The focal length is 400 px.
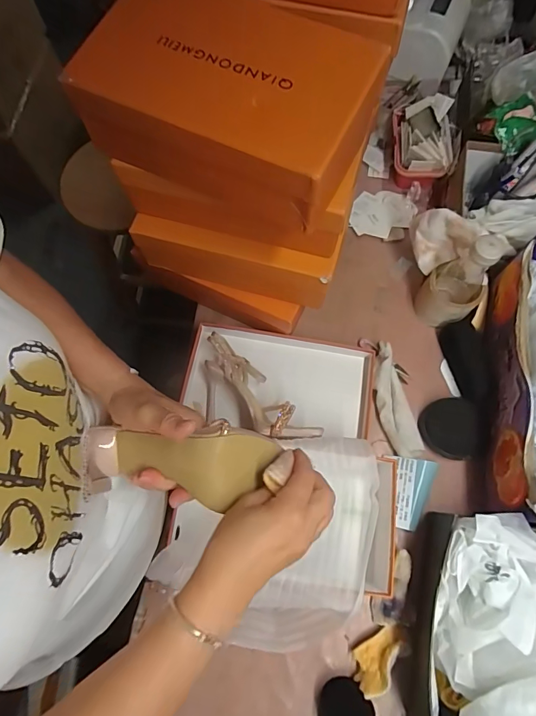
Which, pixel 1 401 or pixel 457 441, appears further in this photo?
pixel 457 441

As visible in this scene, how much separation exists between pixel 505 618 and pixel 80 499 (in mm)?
469

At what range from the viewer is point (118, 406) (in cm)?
37.0

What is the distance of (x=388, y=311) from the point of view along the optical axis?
2.322ft

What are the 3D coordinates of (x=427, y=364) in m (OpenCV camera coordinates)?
(0.269, 0.011, 0.685)

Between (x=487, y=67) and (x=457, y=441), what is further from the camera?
(x=487, y=67)

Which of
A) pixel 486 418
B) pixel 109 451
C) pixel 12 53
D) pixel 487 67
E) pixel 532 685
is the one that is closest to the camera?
pixel 109 451

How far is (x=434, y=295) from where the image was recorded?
2.141ft

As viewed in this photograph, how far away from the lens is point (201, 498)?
0.357m

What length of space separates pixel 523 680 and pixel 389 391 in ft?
1.204

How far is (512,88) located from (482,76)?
0.063m

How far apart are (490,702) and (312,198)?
0.549 metres

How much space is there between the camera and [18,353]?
259 mm

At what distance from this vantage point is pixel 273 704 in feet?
1.734

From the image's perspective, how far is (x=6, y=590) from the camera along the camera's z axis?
218mm

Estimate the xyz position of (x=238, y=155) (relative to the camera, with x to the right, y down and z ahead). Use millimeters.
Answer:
(-28, -190, 380)

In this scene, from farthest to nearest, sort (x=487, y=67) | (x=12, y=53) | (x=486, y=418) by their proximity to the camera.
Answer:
(x=12, y=53) > (x=487, y=67) > (x=486, y=418)

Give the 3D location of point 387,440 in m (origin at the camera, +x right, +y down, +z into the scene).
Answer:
(0.187, 0.129, 0.634)

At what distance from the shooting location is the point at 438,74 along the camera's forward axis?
816 millimetres

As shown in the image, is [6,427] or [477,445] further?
[477,445]

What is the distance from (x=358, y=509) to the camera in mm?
609

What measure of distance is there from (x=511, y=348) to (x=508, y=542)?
0.260 metres

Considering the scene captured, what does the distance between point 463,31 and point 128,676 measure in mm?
1215
